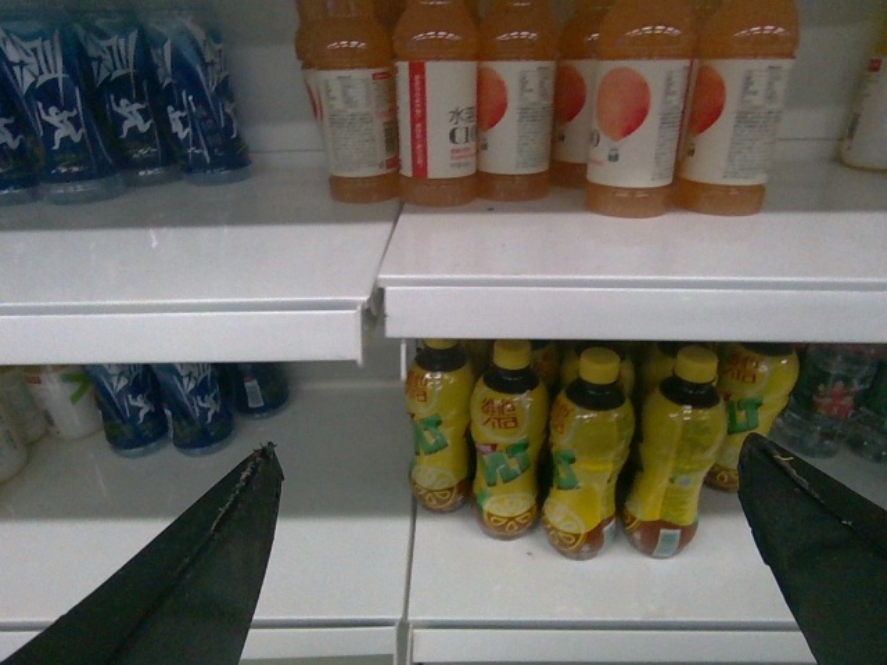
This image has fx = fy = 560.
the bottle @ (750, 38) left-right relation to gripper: Right.
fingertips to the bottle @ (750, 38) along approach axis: 13 in.
